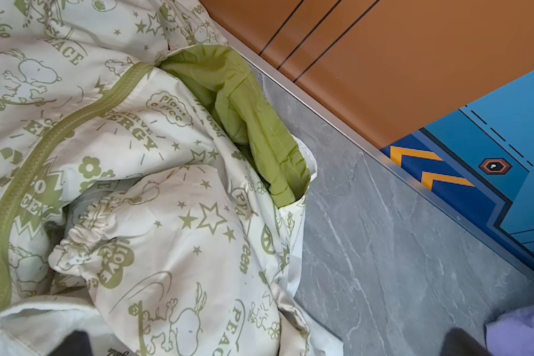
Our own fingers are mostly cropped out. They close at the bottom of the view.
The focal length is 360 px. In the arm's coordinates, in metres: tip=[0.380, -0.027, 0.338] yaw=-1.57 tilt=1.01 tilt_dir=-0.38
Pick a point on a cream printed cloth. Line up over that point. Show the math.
Cream printed cloth: at (21, 103)
Where the gripper would land: (123, 339)
Error right in the picture ≈ -0.105 m
Error up in the picture ≈ 0.175 m
Picture right, in the arm's axes = (cos(yaw), sin(yaw)) = (cos(-1.57), sin(-1.57)) = (0.001, -1.000)
Picture up, in the arm's axes = (-sin(yaw), cos(yaw)) = (1.000, 0.001)
Move = error right · picture right + error up · picture up = -0.105 · (0.001, -1.000) + 0.175 · (1.000, 0.001) = (0.175, 0.105) m
New position = tip + move = (0.380, -0.027) + (0.175, 0.105) = (0.555, 0.078) m
Distance to move = √(0.175² + 0.105²) = 0.204 m
Lined up before the move (within 0.02 m)? 0.204 ≥ 0.02, so no
